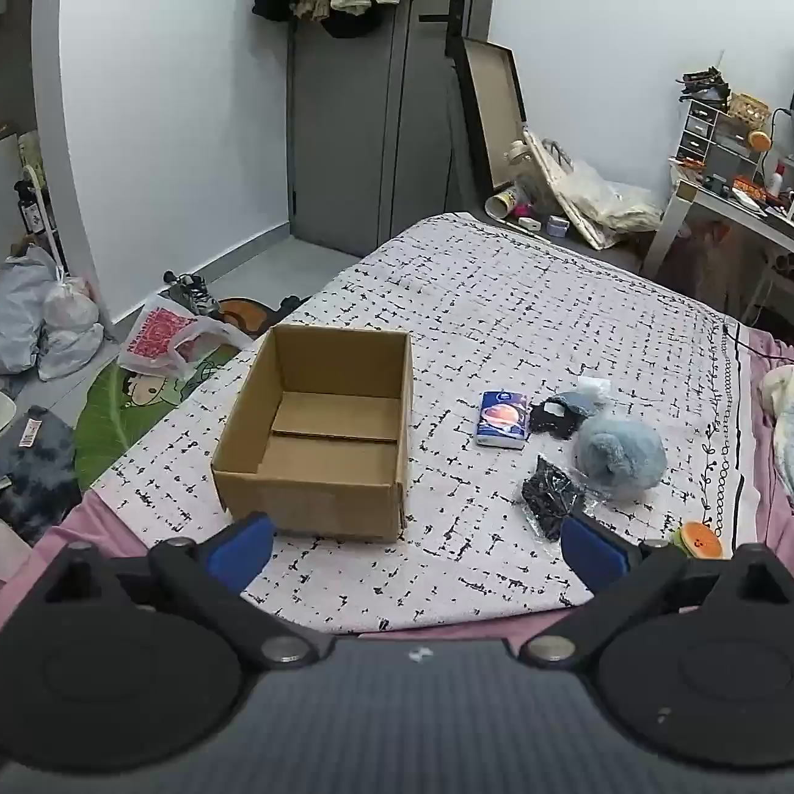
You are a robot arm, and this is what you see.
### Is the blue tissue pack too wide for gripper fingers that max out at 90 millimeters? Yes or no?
no

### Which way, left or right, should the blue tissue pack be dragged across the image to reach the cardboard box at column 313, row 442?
left

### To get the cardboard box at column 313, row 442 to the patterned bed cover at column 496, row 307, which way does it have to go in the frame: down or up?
up

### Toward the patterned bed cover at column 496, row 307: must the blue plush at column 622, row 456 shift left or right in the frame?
left

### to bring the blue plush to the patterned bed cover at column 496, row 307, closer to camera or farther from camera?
farther

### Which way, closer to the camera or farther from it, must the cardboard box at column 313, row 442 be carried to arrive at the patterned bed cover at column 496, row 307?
farther

